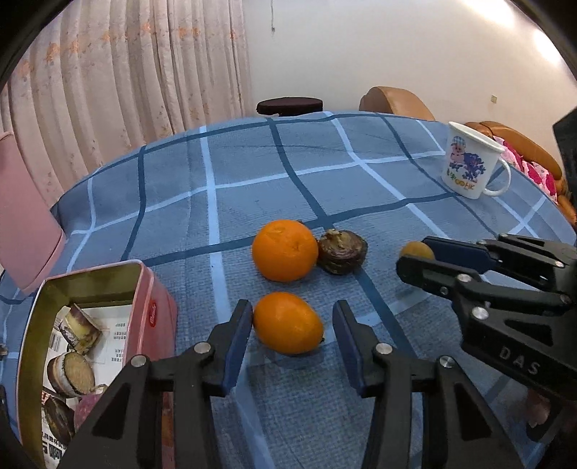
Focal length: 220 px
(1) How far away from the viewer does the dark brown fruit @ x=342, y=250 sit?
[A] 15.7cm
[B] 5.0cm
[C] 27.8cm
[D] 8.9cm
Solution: A
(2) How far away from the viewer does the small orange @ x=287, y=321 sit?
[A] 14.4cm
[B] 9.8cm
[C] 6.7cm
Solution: B
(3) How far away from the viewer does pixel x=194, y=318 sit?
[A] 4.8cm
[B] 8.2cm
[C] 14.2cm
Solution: C
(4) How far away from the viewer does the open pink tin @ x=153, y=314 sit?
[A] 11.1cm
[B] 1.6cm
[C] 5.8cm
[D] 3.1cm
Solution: A
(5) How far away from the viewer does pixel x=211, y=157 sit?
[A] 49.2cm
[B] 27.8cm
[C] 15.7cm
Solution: B
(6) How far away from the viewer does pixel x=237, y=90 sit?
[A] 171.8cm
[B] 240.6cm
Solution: A
